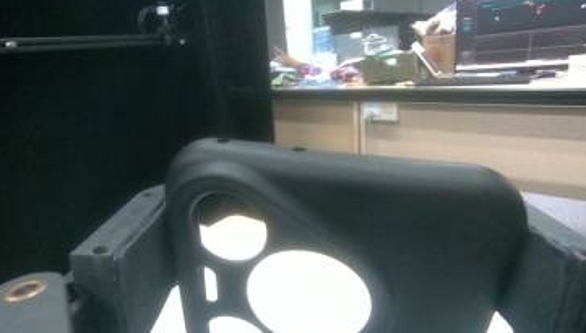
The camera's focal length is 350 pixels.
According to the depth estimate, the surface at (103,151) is 1265mm from the camera.
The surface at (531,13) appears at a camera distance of 1515mm.
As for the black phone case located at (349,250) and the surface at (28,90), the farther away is the surface at (28,90).
